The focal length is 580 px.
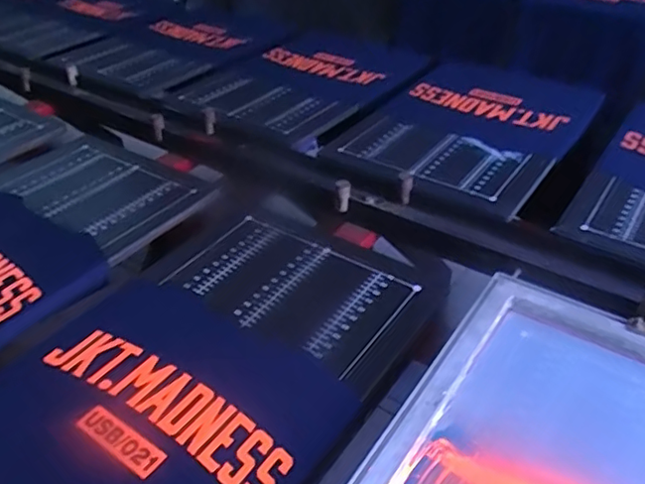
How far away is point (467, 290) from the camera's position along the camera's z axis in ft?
2.61

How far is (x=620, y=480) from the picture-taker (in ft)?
1.93

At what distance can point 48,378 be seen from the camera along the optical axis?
2.341 feet

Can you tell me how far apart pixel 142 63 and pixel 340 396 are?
111.7 centimetres

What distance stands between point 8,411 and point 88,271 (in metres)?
0.24

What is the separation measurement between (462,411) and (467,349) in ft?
0.25

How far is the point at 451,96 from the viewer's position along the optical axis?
129.7 cm

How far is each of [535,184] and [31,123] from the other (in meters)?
1.01

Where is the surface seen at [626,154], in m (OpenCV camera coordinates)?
(0.572, -0.165, 1.092)

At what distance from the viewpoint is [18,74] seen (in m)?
1.33

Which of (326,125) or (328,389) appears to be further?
(326,125)

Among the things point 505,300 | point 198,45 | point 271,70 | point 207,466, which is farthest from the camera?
point 198,45

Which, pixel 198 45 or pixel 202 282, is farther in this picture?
pixel 198 45

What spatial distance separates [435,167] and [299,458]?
0.63 m

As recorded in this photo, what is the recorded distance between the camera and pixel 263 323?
2.601ft

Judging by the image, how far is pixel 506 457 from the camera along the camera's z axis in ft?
2.03

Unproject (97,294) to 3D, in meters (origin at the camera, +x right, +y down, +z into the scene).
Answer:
(-0.327, 0.076, 0.846)

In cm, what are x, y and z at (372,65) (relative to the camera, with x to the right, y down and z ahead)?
(12.3, -43.4, 143.0)

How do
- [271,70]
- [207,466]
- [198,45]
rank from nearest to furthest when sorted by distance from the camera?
[207,466] → [271,70] → [198,45]

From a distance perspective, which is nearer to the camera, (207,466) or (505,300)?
(207,466)

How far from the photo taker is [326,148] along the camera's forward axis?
3.742ft

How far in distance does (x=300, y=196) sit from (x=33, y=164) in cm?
50.9

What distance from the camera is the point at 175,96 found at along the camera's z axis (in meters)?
1.34
